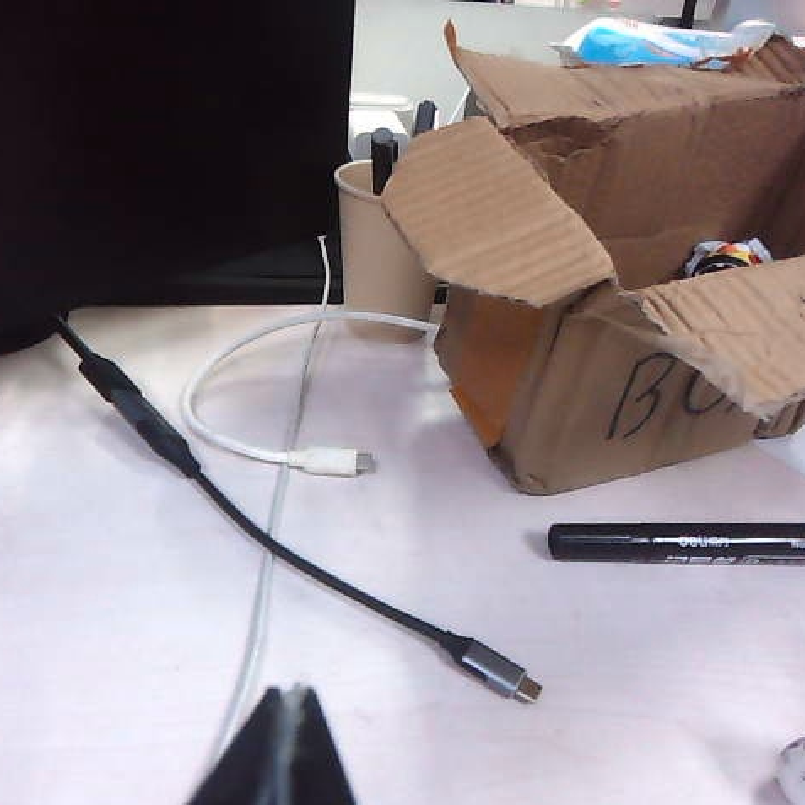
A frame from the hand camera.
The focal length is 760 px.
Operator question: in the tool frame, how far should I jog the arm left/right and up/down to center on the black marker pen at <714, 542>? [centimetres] Right 15.1 cm, down 12.5 cm.
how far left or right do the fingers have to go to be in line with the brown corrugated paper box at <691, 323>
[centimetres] Right 11.1 cm.
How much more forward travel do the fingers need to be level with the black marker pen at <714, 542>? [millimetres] Around 189 mm.
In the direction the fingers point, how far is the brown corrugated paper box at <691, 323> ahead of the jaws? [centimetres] Around 16.4 cm.
